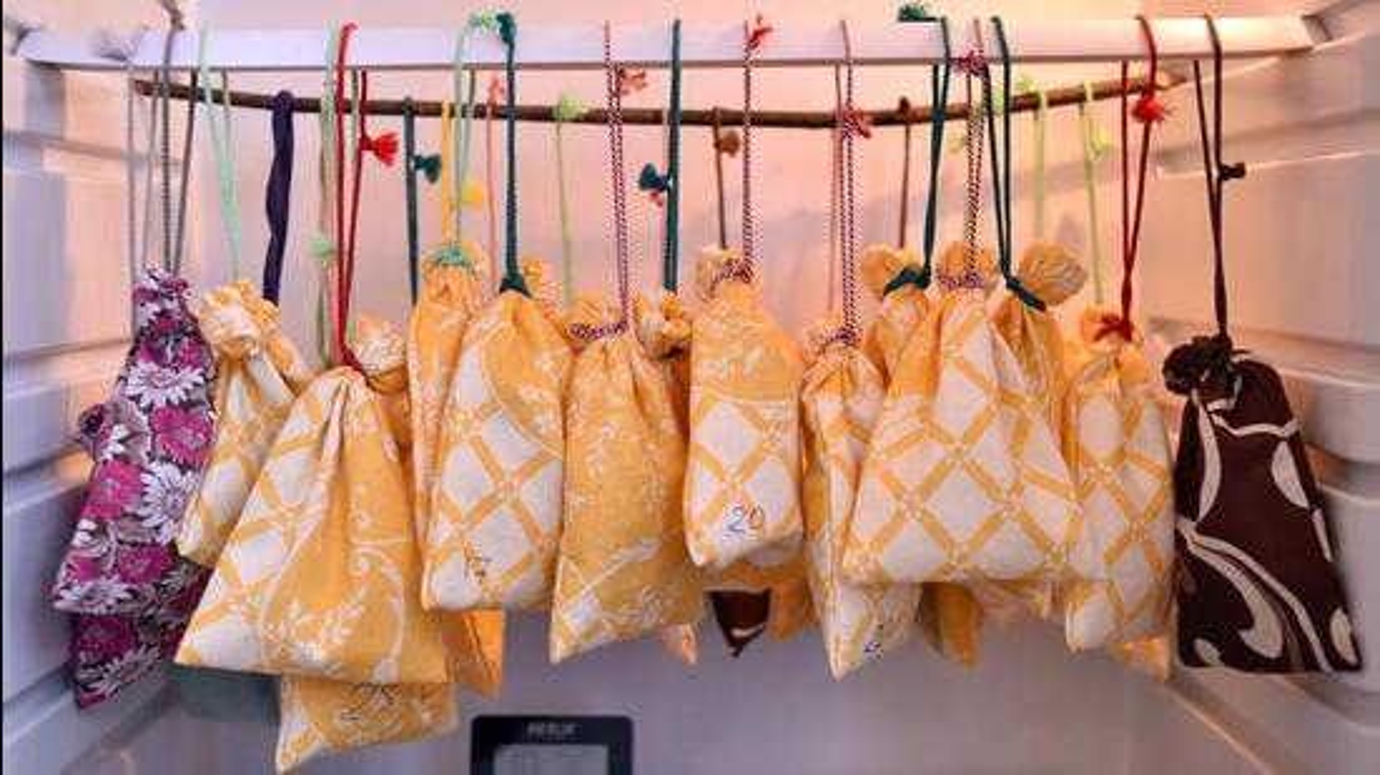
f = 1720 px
How long do you think the white and yellow fabric bag at (967, 437) is? Answer: About 18.2 cm
Tell me how long the brown patterned bag at (1245, 492) is, end to end. Answer: About 24.5 cm
I need the length of the purple floral fabric bag at (139, 500). Answer: About 15.8 cm
How long does the wooden dowel rod at (701, 111) measure from end to end? Answer: About 44.7 cm
